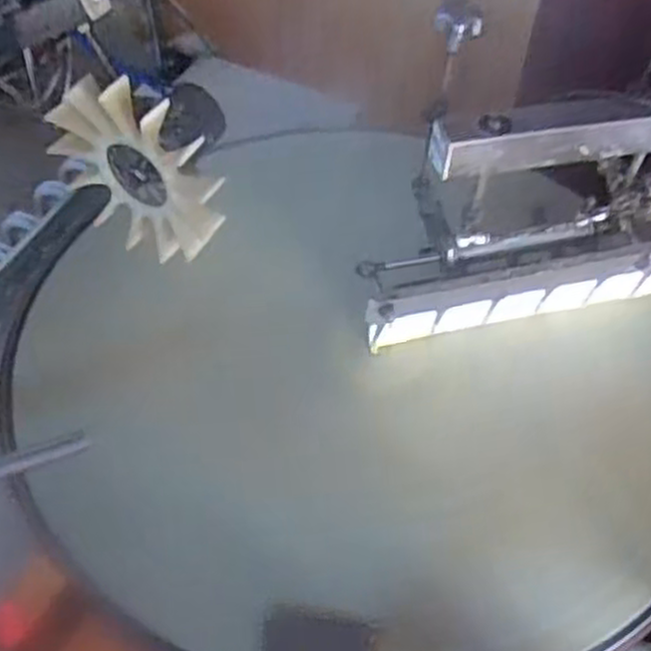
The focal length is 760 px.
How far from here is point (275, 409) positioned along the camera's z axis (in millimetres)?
736

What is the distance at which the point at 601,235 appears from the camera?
776mm

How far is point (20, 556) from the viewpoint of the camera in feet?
2.226

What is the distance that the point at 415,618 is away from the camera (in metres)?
0.589

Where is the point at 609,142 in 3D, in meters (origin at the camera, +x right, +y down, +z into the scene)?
(0.262, -0.162, 0.736)

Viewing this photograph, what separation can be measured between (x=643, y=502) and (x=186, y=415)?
0.426 m

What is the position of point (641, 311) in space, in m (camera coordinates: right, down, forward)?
(0.337, -0.011, 0.816)

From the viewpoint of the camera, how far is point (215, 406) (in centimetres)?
73.1

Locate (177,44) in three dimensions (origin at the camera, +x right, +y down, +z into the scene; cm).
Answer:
(-21.0, -39.1, 120.7)

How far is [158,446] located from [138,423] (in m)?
0.029

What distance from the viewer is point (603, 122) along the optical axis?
2.367 feet

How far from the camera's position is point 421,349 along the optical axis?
0.764 metres

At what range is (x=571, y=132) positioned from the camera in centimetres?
71.2

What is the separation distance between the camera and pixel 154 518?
2.145 ft

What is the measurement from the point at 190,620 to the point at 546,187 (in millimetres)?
569

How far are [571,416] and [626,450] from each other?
2.31 inches

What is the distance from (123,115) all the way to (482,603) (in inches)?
19.41

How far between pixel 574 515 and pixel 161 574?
35.6 cm
